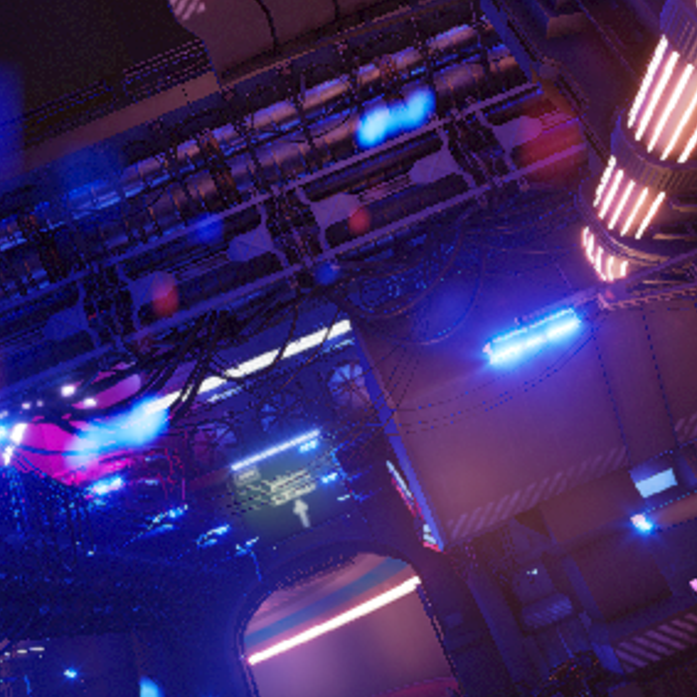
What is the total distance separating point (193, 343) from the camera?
19980 millimetres

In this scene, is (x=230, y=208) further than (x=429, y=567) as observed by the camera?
No

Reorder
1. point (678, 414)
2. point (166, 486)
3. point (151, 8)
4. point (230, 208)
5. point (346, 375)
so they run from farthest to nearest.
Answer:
point (151, 8), point (346, 375), point (166, 486), point (678, 414), point (230, 208)

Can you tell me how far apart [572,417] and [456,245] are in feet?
21.2

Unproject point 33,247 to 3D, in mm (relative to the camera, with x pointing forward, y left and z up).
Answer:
(20097, 8412, 2732)

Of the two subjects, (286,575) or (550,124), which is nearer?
(550,124)

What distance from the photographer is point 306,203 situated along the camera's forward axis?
19.6m

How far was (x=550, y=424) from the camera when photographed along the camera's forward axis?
898 inches

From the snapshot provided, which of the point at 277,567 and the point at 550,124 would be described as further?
the point at 277,567

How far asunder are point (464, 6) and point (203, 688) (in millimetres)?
43945

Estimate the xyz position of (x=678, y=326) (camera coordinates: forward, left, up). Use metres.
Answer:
(22.39, -8.84, 0.77)

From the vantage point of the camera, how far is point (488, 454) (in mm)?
22776

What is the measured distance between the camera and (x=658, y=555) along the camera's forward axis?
51.6m

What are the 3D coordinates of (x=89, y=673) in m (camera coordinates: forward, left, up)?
(49.36, 15.91, -19.42)

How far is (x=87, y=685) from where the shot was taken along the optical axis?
4915cm

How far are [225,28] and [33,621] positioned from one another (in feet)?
81.6

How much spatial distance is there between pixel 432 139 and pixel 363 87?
2.27 metres

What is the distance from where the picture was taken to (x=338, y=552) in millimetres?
54468

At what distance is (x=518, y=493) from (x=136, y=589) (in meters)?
20.0

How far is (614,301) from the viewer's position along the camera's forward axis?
20.5 ft

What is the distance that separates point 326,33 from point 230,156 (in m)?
10.5

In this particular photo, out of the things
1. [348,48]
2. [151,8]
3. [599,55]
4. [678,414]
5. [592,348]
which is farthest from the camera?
[151,8]

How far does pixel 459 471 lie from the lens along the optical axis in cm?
2279
